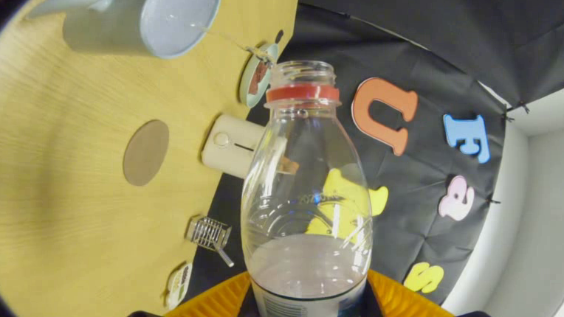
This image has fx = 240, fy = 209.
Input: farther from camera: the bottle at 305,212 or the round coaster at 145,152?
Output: The round coaster.
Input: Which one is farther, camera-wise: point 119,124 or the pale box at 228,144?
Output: The pale box at 228,144.
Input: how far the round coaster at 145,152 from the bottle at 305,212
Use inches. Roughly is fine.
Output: 10 in.
